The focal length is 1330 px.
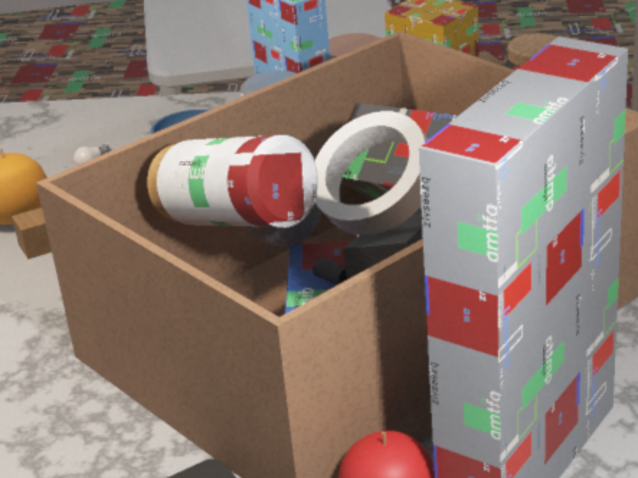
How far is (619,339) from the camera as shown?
1102 millimetres

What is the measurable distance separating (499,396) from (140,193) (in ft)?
1.373

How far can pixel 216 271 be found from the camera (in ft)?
3.983

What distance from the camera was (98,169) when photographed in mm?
1088

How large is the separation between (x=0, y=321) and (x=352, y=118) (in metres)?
0.370

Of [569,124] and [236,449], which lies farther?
[236,449]

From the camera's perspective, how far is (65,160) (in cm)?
147.7

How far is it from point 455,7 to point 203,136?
0.393 meters

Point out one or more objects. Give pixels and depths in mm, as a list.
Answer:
- cap [330,271]: 1049 mm
- box [523,282]: 819 mm
- block [32,233]: 1287 mm

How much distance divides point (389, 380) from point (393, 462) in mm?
75

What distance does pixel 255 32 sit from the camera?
1.394 meters

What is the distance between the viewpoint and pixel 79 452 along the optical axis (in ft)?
3.396

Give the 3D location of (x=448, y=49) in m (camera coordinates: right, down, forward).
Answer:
(0.120, -0.175, 1.227)

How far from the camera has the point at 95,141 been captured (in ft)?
4.960

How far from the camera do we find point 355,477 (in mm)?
905

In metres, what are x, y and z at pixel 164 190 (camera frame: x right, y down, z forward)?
(-0.123, -0.038, 1.068)
